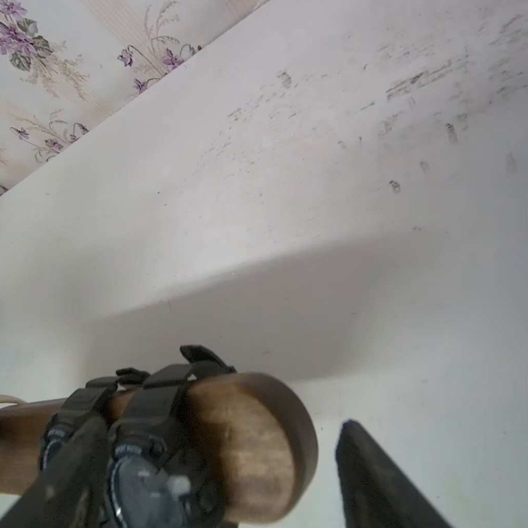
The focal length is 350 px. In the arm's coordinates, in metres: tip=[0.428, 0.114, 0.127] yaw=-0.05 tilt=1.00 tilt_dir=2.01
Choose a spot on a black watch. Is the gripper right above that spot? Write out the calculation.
Black watch: at (162, 490)
Going straight down, the gripper lands at: (286, 427)
Error right in the picture ~ -0.042 m
Error up in the picture ~ -0.020 m
Picture right, in the arm's axes = (cos(yaw), sin(yaw)) = (cos(-0.05), sin(-0.05)) = (0.999, -0.050)
Picture up, in the arm's axes = (-sin(yaw), cos(yaw)) = (0.050, 0.999)
Move = error right * picture right + error up * picture up = -0.042 * (0.999, -0.050) + (-0.020) * (0.050, 0.999) = (-0.043, -0.018) m
Goal = tip + move = (0.428, 0.114) + (-0.043, -0.018) = (0.385, 0.096) m
Length of the move = sqrt((-0.043)**2 + (-0.018)**2) = 0.047 m
Lined up (within 0.02 m)? 0.047 >= 0.02, so no
